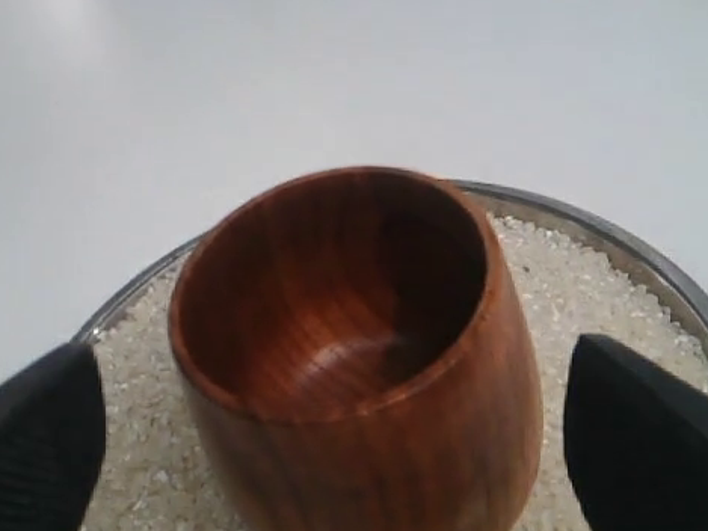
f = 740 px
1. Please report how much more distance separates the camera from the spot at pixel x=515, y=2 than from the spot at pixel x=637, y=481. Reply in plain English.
About 18.0 in further away.
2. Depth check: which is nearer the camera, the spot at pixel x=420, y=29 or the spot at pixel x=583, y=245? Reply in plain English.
Going with the spot at pixel x=583, y=245.
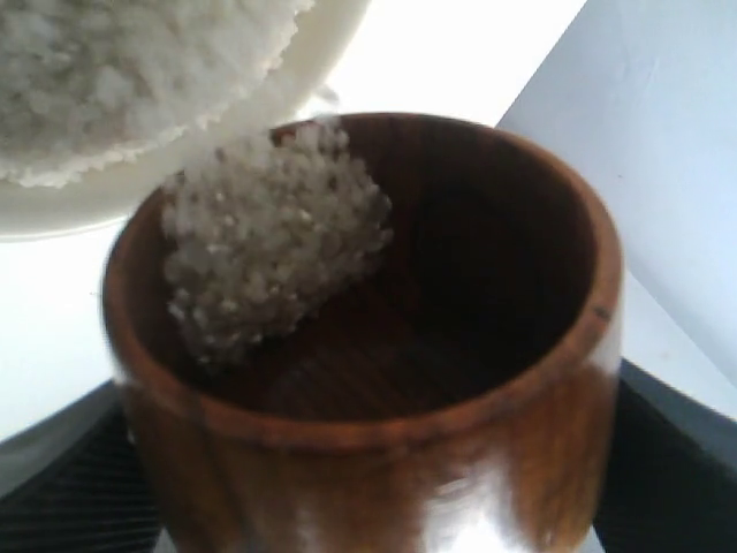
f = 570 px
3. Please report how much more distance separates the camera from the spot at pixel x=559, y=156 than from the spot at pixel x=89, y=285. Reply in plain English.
About 13.1 in further away.
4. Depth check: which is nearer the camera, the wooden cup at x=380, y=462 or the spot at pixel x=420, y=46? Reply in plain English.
Going with the wooden cup at x=380, y=462.
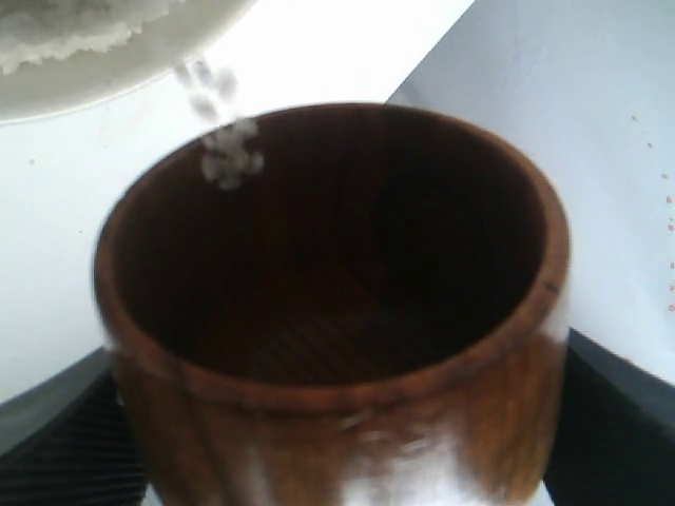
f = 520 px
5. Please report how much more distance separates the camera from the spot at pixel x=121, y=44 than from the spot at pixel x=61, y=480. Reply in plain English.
About 2.5 in further away.
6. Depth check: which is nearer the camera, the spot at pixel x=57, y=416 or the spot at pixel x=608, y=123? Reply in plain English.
Going with the spot at pixel x=57, y=416.
